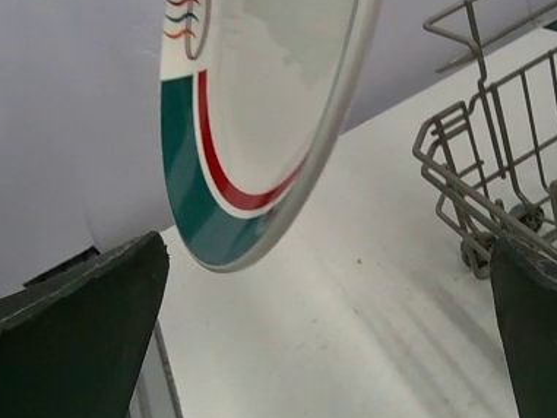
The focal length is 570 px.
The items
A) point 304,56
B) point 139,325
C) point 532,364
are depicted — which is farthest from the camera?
point 304,56

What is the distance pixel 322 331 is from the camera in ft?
1.719

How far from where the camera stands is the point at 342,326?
519 mm

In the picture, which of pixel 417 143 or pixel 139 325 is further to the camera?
pixel 417 143

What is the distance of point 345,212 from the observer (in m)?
0.650

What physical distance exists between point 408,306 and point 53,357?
0.437 metres

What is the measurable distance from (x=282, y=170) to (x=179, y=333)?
443mm

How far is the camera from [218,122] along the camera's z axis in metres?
0.253

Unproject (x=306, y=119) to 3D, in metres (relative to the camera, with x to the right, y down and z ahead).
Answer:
(0.010, -0.030, 0.190)

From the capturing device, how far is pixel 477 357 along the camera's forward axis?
43.4 cm

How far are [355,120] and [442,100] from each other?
13.4cm

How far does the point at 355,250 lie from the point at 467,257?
0.409 feet

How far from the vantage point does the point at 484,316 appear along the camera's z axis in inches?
18.16

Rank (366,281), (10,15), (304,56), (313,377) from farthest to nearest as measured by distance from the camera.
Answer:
(10,15), (366,281), (313,377), (304,56)

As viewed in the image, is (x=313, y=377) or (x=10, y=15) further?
(x=10, y=15)

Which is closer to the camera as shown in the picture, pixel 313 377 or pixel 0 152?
pixel 313 377

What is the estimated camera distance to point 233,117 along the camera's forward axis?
24.3cm

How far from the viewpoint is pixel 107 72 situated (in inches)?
27.82

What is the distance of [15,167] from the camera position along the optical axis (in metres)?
0.721

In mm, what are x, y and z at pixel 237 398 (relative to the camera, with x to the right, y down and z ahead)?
(-34, 162, 504)

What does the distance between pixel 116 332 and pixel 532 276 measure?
8.7 cm

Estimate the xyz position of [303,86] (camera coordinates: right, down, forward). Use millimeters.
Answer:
(9, -42, 197)

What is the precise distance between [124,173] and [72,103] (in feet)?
0.356
